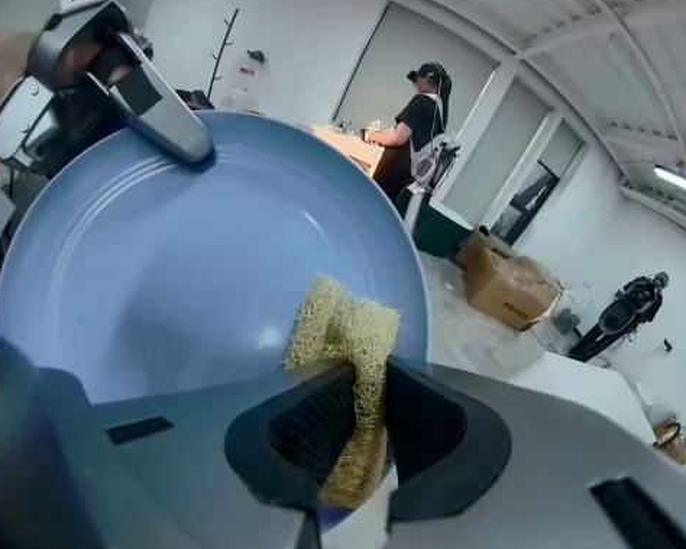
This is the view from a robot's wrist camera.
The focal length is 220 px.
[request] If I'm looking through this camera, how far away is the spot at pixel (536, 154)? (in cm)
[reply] The depth is 194.5 centimetres.
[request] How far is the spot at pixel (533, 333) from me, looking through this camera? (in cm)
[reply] Maybe 195.4 centimetres.
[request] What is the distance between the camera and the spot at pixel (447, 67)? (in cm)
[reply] 171.2 centimetres from the camera.
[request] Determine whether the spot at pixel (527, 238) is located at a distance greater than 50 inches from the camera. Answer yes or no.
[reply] Yes.
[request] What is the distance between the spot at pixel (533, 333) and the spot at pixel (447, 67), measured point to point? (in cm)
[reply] Roughly 332.1 centimetres in a straight line.
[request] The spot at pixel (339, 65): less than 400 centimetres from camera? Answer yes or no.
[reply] Yes.
